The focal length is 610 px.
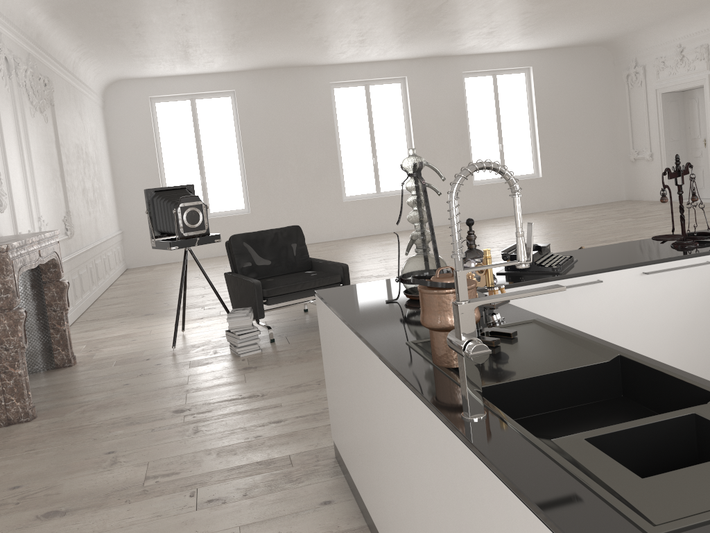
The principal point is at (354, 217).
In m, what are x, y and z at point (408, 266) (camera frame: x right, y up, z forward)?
(0.23, -0.21, 2.63)

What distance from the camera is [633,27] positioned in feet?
42.5

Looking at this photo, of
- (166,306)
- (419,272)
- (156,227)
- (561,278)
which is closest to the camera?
(419,272)

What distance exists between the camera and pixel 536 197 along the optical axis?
14.7 metres

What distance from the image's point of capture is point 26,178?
21.0 feet

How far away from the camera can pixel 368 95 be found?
13.8 meters

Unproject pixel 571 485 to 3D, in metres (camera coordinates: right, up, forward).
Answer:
(0.38, -0.47, 1.07)

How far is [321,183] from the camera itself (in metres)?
13.5

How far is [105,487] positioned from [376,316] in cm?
184

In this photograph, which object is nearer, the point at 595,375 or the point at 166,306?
the point at 595,375

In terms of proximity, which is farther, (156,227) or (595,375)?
(156,227)

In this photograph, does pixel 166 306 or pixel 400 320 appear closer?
pixel 400 320

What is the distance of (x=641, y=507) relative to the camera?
989 millimetres

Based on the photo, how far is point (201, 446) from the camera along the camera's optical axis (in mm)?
3523

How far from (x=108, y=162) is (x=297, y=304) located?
758 centimetres

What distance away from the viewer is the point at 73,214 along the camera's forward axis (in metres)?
8.41

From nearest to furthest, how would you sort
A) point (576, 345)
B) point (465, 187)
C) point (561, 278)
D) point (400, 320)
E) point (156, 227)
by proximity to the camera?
point (576, 345) → point (400, 320) → point (561, 278) → point (156, 227) → point (465, 187)

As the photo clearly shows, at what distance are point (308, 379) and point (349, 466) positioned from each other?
171cm

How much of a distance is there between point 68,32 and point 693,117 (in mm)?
12520

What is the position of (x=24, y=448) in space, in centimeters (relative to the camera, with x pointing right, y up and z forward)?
(-204, -143, 379)

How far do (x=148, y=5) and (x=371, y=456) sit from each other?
702cm

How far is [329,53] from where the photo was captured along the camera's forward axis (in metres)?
12.0

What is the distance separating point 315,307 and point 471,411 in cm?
557
